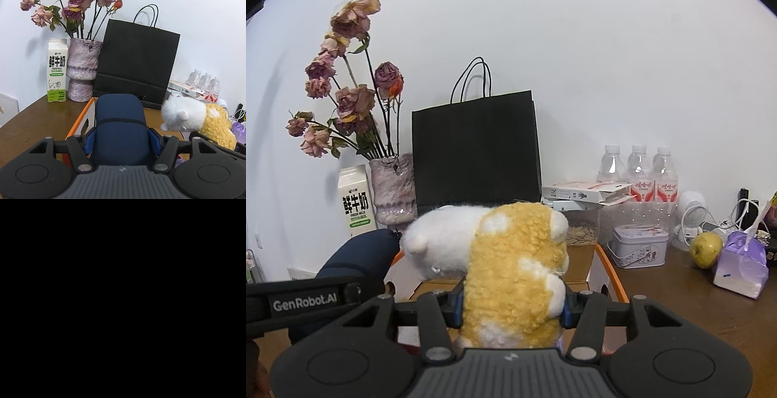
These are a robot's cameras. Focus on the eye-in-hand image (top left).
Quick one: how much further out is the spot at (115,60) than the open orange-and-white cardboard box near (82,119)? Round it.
6 inches
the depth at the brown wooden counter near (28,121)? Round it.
12 inches
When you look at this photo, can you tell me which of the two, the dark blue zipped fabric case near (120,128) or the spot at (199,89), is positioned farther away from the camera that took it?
The spot at (199,89)
